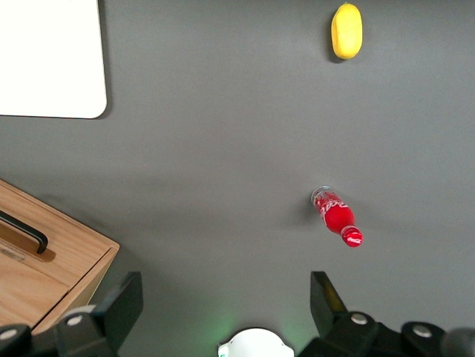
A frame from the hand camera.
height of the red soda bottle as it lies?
It stands 0.19 m high.

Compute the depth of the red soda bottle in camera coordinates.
The camera is 0.48 m from the red soda bottle.

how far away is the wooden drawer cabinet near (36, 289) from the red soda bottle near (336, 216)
I get 0.49 m.

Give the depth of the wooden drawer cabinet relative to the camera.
That's 0.43 m.

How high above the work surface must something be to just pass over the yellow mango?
It reaches 0.05 m.

